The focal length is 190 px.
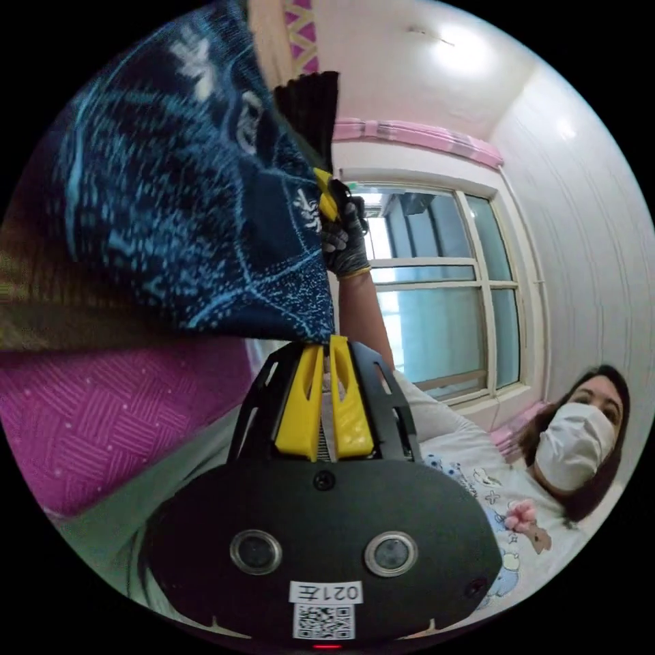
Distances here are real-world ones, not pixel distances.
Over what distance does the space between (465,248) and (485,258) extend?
0.685 ft

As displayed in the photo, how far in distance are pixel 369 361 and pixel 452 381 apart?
5.156 feet

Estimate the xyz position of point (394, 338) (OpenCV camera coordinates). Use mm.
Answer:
(469, 36, 1355)

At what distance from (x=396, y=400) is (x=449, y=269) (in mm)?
1627

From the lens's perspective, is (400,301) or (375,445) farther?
(400,301)

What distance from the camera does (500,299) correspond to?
1.30m

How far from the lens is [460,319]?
132.8cm

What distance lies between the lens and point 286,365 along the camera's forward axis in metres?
0.09

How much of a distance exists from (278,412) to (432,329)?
4.906 feet

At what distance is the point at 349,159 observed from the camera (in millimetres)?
1165

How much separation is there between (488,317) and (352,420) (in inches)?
70.23

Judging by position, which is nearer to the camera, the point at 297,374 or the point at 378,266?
the point at 297,374

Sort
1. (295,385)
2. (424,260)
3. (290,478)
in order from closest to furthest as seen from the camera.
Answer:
(290,478)
(295,385)
(424,260)

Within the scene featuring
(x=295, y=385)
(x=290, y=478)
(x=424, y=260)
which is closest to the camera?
(x=290, y=478)

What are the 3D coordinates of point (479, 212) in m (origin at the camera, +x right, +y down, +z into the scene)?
(1.419, -1.140, 1.274)

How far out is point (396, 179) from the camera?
126.2 centimetres

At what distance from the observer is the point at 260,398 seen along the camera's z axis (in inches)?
3.09

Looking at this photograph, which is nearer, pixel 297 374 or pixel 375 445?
pixel 375 445

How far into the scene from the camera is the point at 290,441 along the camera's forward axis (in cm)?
6.3

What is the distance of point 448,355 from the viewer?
4.412ft

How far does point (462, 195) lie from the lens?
1.26m

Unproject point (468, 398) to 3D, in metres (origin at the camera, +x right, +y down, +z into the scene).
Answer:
(1.074, 0.509, 1.224)

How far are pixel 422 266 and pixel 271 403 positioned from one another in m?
1.52
